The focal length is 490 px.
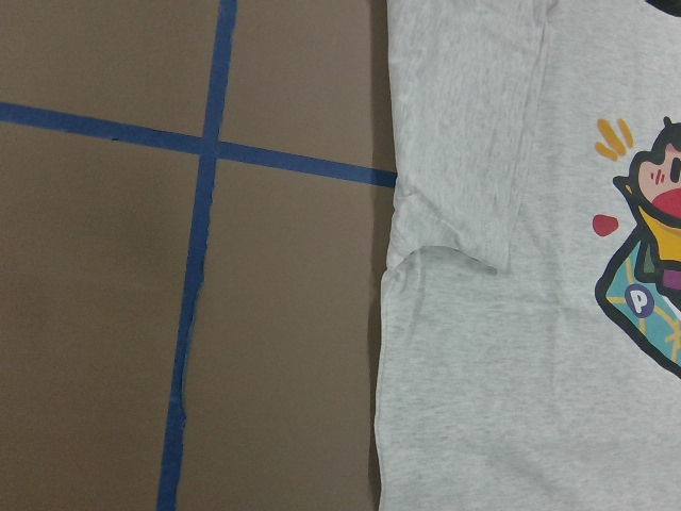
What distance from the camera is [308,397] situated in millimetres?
274

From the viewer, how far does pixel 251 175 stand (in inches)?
10.94

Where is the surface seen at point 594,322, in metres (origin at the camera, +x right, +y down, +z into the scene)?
(0.171, 0.043, 0.334)

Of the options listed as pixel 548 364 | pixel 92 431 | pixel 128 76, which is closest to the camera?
pixel 92 431

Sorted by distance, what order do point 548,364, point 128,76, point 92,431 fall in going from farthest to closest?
1. point 548,364
2. point 128,76
3. point 92,431

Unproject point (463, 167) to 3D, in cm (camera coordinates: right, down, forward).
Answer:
(7.6, -5.6, 30.7)

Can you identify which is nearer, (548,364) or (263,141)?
(263,141)

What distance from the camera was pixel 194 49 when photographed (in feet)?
0.90

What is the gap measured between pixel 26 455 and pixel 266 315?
130 millimetres

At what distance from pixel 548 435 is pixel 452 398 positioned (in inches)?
2.85

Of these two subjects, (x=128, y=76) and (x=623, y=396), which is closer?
(x=128, y=76)

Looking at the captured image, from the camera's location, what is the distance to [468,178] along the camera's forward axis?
308mm

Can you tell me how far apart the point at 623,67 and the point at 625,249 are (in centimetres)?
13.9

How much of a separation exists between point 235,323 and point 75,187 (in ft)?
0.35

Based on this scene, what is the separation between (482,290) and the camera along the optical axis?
1.009 feet

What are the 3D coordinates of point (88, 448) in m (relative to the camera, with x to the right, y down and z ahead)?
(-0.123, 0.093, 0.240)

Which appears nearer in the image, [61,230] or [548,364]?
[61,230]

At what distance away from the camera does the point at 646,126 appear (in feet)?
1.21

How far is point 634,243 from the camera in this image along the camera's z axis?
0.35 metres

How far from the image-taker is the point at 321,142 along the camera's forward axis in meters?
0.29

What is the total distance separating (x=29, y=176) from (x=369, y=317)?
19.3 centimetres

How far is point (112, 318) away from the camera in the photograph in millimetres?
249

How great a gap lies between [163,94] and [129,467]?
19.4 cm
